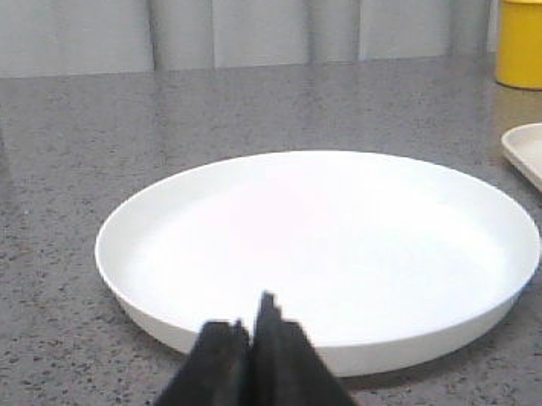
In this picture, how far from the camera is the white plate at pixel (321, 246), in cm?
It's 34.8 centimetres away.
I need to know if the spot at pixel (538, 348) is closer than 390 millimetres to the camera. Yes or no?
yes
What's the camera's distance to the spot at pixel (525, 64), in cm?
58.1 centimetres from the camera.
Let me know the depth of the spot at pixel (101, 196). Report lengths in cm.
42.2 centimetres from the camera.
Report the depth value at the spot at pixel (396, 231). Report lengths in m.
The camera is 0.361 metres from the spot at pixel (396, 231).
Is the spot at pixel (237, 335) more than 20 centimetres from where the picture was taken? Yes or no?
no
